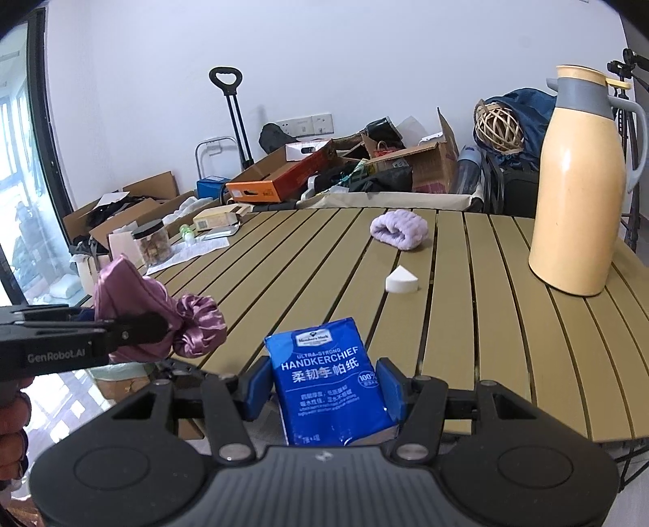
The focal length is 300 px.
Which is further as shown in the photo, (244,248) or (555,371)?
(244,248)

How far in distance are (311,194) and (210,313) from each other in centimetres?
72.8

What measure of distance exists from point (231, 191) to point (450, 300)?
79.7 centimetres

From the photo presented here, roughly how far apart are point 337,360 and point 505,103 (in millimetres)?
1079

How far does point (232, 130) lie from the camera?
1261 millimetres

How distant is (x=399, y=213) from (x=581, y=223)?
0.993 ft

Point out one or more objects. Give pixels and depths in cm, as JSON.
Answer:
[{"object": "blue handkerchief tissue pack", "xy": [329, 385], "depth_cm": 12.7}]

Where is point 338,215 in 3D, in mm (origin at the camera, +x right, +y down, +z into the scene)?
(28, -182, 694)

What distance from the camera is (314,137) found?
3.877ft

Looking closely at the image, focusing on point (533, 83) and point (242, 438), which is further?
point (533, 83)

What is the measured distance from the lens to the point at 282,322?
0.38 meters

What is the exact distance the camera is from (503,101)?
29.10 inches

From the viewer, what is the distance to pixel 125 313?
16.7 centimetres

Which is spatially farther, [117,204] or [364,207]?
[117,204]

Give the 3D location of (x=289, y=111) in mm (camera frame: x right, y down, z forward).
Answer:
(-164, -788, 1140)

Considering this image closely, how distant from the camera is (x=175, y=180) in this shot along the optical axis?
59.67 inches

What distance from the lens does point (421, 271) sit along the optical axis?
435 millimetres

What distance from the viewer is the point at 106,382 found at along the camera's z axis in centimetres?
58.8
